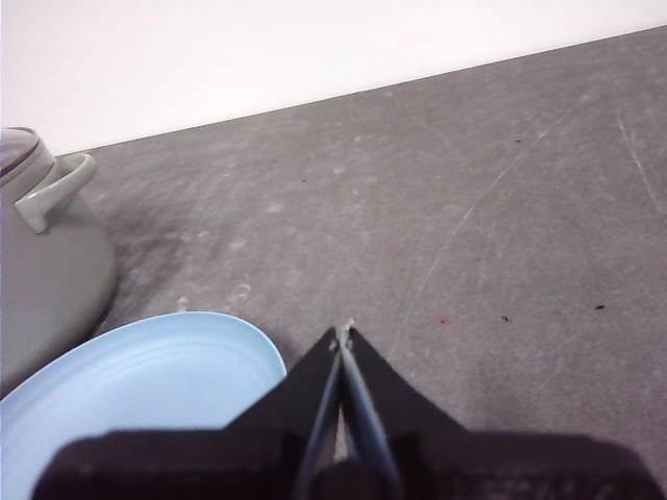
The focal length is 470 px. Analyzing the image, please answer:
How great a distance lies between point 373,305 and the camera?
1.043ft

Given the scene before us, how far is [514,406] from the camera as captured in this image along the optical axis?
0.234 metres

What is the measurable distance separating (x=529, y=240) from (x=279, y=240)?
0.681 ft

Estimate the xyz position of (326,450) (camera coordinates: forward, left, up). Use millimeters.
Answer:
(103, 3, -44)

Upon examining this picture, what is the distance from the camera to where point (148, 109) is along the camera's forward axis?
778 millimetres

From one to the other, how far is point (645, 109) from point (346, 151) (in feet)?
0.990

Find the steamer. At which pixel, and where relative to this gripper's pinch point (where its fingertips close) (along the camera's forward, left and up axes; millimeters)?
(47,266), offset (179, 195, 14)

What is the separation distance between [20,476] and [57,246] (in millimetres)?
143

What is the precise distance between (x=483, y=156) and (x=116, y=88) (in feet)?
2.003

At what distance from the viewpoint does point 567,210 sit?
0.350 m

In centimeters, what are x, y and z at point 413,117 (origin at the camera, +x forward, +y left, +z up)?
(58.4, -8.8, 16.4)

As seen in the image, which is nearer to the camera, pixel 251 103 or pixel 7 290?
pixel 7 290

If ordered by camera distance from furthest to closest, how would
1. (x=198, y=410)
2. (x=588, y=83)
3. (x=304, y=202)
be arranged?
1. (x=588, y=83)
2. (x=304, y=202)
3. (x=198, y=410)

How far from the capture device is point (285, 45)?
2.302 feet

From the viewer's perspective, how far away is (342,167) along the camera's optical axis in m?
0.514

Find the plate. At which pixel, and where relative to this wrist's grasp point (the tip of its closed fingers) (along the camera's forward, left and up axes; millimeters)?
(136, 400), offset (160, 128, -69)

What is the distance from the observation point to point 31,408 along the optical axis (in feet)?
0.960

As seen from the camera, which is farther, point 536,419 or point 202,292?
point 202,292

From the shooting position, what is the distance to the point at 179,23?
695 millimetres
